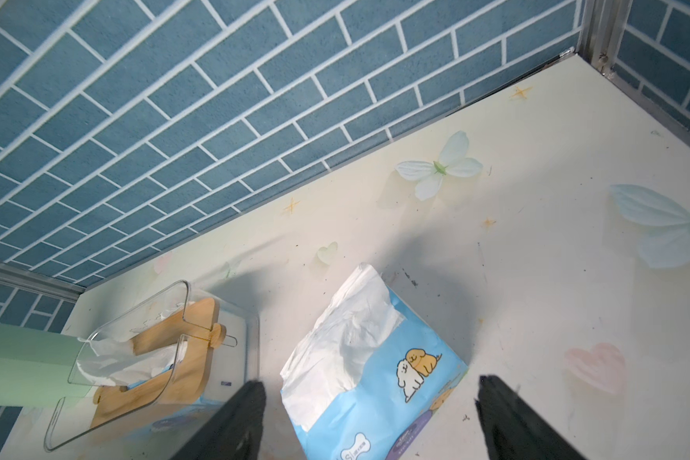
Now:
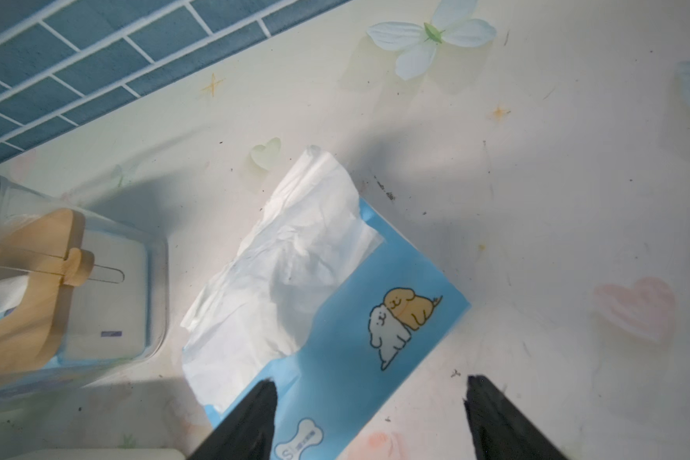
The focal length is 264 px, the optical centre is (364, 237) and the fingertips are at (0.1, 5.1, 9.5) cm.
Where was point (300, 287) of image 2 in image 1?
[356, 348]
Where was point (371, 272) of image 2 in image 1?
[397, 338]
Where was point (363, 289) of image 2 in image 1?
[392, 349]
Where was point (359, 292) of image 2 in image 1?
[390, 351]
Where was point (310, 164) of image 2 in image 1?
[360, 273]
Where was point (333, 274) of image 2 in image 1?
[374, 340]
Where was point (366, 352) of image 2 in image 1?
[395, 389]
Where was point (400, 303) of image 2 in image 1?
[416, 359]
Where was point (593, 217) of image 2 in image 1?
[559, 298]
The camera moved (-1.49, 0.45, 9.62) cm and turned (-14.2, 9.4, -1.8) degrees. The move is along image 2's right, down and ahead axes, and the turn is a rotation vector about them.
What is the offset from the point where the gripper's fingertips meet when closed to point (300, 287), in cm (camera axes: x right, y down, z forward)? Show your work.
Same point in image 1: (356, 348)
Lens distortion: small, but non-square pixels can throw off triangulation
Depth by eye ≈ 10.8 cm
Right of the camera = (x − centre x) × depth / focal length = (300 − 364) × 10.8 / 264 = -2.6 cm
Down from the camera = (y − centre y) × depth / focal length = (287 − 237) × 10.8 / 264 = 2.0 cm
From the fingertips = (right, down, depth) − fingertips = (-2.6, 2.0, 10.8) − (0.1, 5.1, 9.5) = (-2.7, -3.1, 1.3) cm
Would the fingertips close on that exact spot? no
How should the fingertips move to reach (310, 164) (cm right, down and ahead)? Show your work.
Same point in image 1: (360, 273)
Lens distortion: small, but non-square pixels can throw off triangulation
Depth by eye ≈ 12.6 cm
Right of the camera ≈ -2.6 cm
Down from the camera ≈ -3.2 cm
From the fingertips = (right, down, depth) − fingertips = (-2.6, -3.2, 12.6) − (0.1, 5.1, 9.5) = (-2.7, -8.3, 3.1) cm
Would the fingertips close on that exact spot? no
